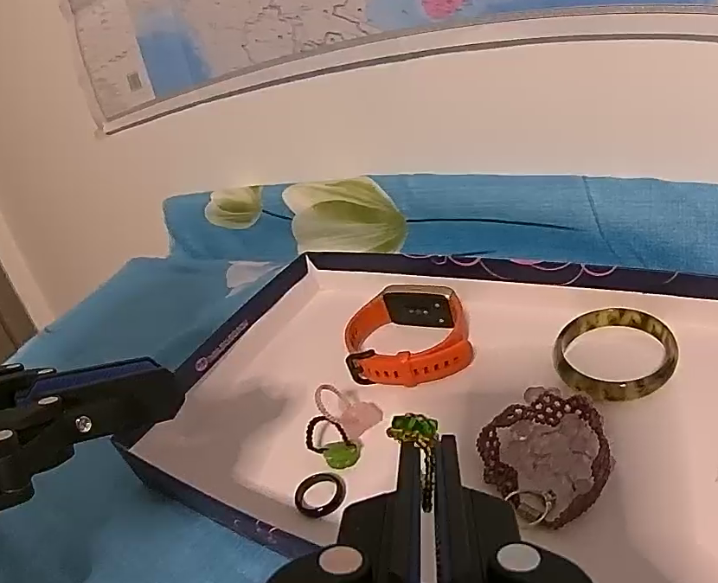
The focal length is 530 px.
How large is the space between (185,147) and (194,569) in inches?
17.97

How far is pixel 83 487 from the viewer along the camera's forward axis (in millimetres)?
267

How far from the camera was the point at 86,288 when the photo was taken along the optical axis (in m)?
0.970

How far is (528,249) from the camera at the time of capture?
34.4 cm

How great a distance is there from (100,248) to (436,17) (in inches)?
27.62

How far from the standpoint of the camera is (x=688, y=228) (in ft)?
0.896

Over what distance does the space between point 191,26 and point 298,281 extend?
0.290 m

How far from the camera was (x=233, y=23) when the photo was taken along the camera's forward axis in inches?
16.45

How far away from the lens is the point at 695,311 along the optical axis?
9.01 inches

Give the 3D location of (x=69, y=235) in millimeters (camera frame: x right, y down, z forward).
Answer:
(-543, -110, 884)

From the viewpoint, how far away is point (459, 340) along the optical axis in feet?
0.844

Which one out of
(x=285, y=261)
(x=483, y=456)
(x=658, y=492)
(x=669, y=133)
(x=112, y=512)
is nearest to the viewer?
(x=658, y=492)

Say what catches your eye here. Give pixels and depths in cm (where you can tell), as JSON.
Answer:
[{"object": "orange watch", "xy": [411, 334], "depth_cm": 29.9}, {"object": "green knotted cord", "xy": [417, 427]}, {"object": "black ring", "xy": [317, 496]}, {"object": "green-stone ring", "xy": [336, 446]}, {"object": "mottled green bangle", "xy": [616, 355]}, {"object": "purple beaded bracelet", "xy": [544, 449]}]

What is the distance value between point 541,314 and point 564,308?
13mm

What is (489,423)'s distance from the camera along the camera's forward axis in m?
0.210

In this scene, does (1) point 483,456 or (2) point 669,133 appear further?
(2) point 669,133

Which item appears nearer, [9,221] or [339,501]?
[339,501]

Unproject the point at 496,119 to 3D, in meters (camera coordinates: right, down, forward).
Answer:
(0.091, -0.119, 0.341)
